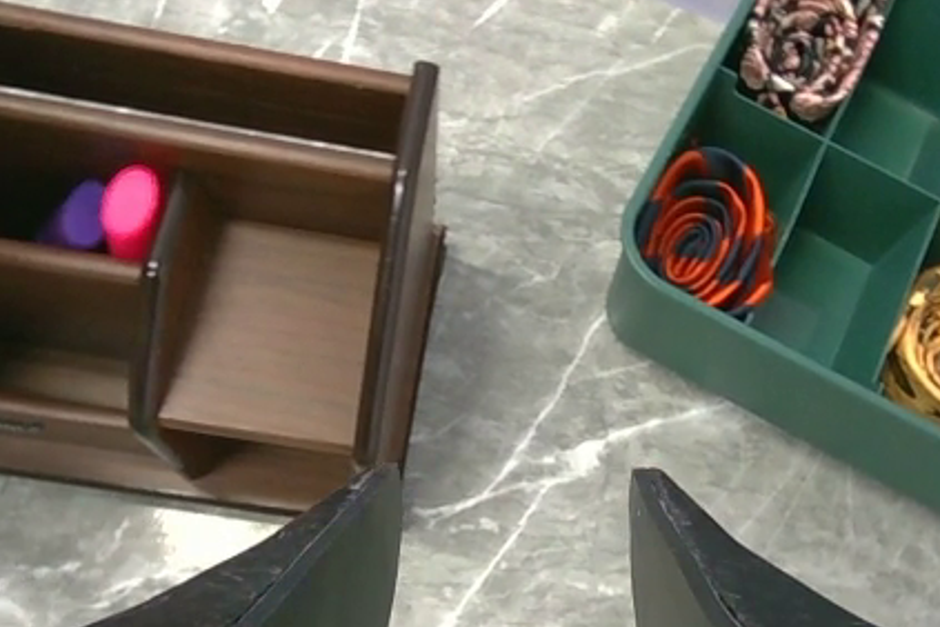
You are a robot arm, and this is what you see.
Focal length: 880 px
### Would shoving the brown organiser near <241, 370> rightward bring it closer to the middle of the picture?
Yes

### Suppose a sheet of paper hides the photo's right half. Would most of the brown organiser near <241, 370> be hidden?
No

